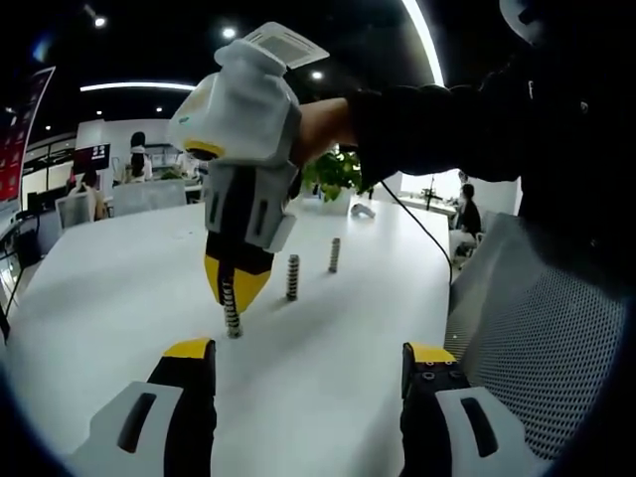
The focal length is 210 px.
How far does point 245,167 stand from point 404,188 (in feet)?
14.082

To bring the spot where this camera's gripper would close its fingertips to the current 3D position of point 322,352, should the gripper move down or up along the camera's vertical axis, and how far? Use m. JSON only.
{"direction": "down", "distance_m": 0.041}

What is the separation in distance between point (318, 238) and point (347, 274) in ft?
0.718

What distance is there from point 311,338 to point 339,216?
0.773 meters

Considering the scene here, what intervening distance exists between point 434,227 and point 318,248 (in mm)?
715

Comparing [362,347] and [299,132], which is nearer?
[299,132]

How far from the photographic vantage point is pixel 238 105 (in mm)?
88

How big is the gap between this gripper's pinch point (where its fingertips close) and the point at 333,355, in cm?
7.8

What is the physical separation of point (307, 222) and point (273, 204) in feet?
1.971

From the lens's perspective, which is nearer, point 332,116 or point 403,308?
point 332,116

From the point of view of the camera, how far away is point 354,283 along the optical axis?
1.057 feet

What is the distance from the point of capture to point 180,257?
348 mm

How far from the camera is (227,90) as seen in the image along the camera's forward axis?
0.082 m

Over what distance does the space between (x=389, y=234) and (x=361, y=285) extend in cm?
41.3

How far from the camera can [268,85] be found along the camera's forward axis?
0.094m

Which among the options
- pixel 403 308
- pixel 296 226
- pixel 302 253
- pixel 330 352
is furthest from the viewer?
pixel 296 226

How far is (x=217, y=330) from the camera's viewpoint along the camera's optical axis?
190mm

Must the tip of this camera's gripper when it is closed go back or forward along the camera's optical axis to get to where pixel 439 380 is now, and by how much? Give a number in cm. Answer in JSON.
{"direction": "back", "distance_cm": 5.2}

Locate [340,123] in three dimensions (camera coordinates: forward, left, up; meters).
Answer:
(0.168, -0.023, 0.112)

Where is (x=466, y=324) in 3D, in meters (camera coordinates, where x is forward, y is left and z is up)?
(0.223, -0.210, -0.108)

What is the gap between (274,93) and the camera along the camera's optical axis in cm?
9.8

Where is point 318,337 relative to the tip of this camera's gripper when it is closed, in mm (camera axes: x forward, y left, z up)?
(87, 0, -34)

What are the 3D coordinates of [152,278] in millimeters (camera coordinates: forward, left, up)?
(257, 258, -51)

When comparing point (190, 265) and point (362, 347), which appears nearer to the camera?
point (362, 347)

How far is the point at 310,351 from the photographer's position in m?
0.182

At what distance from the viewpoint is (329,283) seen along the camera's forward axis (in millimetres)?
318

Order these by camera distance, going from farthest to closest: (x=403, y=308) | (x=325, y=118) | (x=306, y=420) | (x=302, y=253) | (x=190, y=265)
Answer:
(x=302, y=253) → (x=190, y=265) → (x=403, y=308) → (x=325, y=118) → (x=306, y=420)
